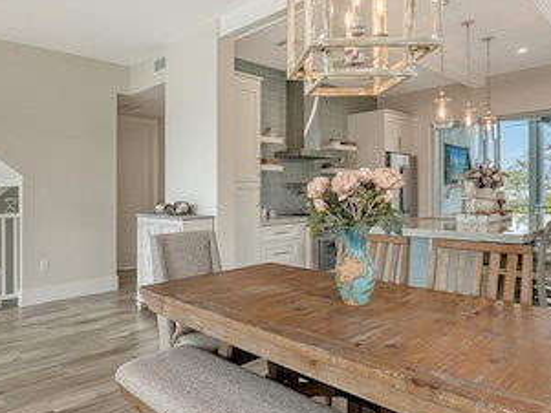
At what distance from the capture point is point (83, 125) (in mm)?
4761

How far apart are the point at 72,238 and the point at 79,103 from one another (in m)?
1.58

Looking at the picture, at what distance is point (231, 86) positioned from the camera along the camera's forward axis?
13.5 feet

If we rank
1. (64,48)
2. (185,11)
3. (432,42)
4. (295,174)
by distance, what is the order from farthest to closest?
(295,174) > (64,48) > (185,11) > (432,42)

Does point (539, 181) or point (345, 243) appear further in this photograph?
point (539, 181)

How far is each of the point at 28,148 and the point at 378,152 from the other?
472cm

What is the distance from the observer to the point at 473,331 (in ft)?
4.99

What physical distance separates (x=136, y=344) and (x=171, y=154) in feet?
6.64

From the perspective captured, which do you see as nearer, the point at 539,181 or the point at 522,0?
the point at 522,0

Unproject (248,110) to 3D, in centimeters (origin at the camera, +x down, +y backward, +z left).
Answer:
(-107, -472, 35)

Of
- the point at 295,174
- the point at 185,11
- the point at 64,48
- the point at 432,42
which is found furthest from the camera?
the point at 295,174

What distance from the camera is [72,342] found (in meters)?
3.25

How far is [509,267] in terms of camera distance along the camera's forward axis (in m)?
2.00

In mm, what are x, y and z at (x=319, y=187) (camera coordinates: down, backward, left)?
(-82, -1790, -156)

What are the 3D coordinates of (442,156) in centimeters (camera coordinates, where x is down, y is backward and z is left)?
(-81, -726, -252)

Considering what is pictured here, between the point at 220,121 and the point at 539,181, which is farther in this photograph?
the point at 539,181

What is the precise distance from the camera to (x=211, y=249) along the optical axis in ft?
8.45

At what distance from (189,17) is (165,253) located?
2512 millimetres

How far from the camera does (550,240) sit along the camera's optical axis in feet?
11.9

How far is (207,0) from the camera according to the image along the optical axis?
3527mm

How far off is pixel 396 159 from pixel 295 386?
507 centimetres

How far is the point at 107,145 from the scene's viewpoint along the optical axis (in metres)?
4.98

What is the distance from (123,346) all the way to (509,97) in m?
6.11
